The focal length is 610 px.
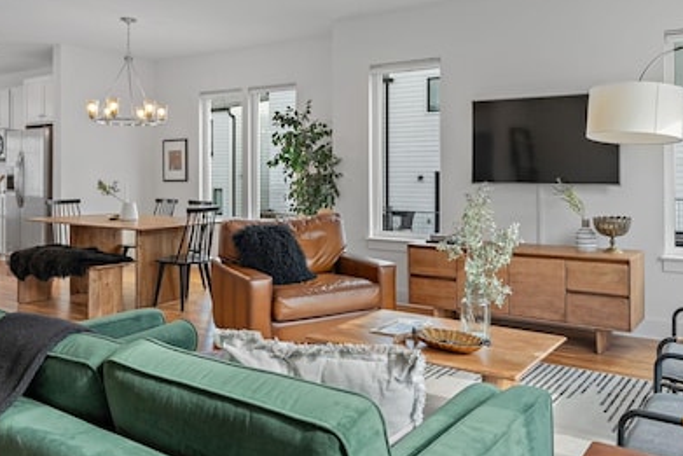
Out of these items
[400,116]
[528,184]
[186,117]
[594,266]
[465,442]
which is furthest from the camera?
[186,117]

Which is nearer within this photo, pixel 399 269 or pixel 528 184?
pixel 528 184

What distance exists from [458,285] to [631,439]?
9.45 feet

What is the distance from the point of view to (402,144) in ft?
19.2

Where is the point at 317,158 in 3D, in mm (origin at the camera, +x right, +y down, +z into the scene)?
(-229, -714, 6195)

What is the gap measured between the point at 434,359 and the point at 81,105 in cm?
642

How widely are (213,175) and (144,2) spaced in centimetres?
280

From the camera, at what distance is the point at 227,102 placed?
779 cm

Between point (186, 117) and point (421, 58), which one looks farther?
point (186, 117)

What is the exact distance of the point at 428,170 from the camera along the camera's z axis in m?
5.69

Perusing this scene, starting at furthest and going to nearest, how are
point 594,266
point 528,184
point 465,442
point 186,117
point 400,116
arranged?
point 186,117, point 400,116, point 528,184, point 594,266, point 465,442

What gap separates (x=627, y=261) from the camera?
3918 millimetres

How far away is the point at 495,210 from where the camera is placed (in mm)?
5040

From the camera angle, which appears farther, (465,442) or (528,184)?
(528,184)

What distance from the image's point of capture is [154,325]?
2.36 m

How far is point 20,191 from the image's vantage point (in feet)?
27.9

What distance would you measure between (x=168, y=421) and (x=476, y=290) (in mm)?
1861

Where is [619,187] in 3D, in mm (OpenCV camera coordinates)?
(2115, -300, 4377)

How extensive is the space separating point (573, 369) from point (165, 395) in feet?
10.1

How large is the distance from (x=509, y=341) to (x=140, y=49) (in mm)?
6456

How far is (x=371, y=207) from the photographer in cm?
599

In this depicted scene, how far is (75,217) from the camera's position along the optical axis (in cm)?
638

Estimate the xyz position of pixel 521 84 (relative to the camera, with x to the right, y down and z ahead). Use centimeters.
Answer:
(149, -118, 480)
